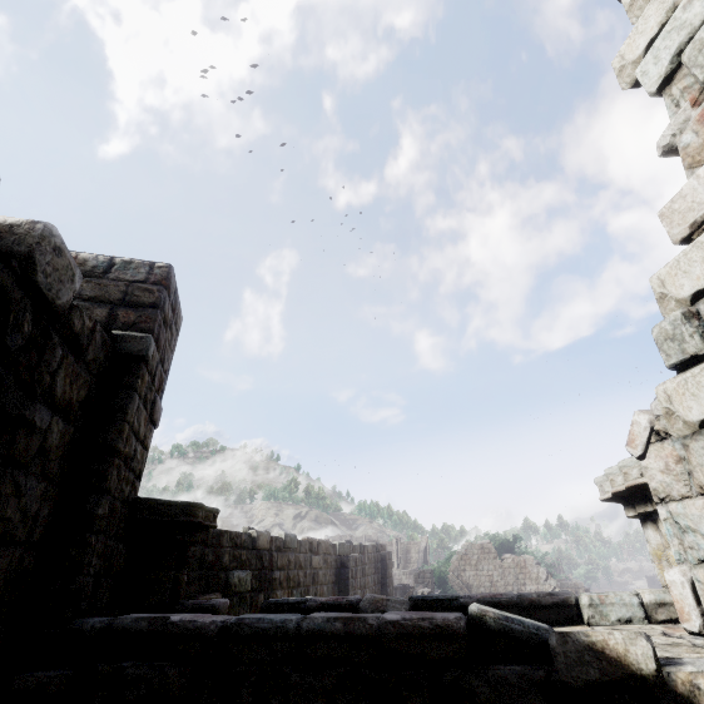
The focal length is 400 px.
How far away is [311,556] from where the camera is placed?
1212cm

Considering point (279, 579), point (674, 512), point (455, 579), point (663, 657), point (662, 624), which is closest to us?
point (663, 657)

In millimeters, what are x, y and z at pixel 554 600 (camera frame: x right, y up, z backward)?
(2014, -2463, -3953)

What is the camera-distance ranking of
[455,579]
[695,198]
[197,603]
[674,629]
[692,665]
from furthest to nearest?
[455,579]
[197,603]
[674,629]
[695,198]
[692,665]

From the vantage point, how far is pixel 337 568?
1388cm

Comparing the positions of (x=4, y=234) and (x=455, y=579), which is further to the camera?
(x=455, y=579)

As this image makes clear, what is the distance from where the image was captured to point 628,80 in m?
3.40

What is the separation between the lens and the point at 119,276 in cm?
478

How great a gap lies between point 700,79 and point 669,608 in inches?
176

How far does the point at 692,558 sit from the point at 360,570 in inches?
597

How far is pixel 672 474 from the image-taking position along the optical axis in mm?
2955

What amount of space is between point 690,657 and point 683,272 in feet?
8.36

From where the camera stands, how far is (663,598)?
3.73 m

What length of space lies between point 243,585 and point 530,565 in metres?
17.7

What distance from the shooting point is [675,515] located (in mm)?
2919

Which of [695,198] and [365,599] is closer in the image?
[695,198]

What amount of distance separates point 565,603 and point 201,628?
3361 millimetres

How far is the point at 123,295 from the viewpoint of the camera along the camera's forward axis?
4.68 m

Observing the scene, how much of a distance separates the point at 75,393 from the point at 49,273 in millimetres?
1202

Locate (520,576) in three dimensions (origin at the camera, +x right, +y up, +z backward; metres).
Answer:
(8.71, -11.56, -20.58)

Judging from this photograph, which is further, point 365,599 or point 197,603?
point 197,603

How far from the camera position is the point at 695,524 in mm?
2760

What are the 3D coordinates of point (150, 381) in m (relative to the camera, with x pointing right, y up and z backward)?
(-2.34, -0.34, -4.81)
